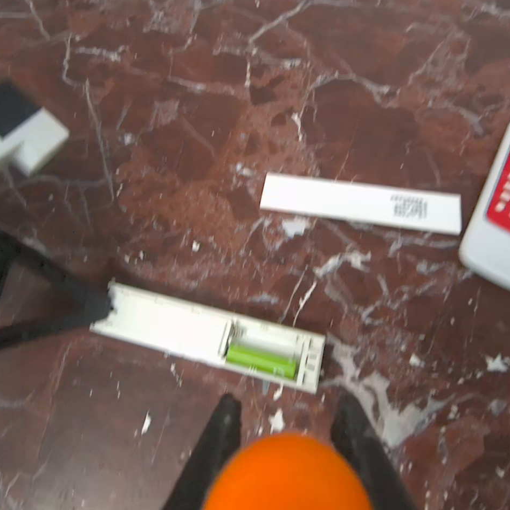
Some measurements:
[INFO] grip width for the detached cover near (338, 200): 30 mm
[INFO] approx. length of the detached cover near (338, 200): 152 mm
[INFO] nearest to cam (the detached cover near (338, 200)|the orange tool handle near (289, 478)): the orange tool handle
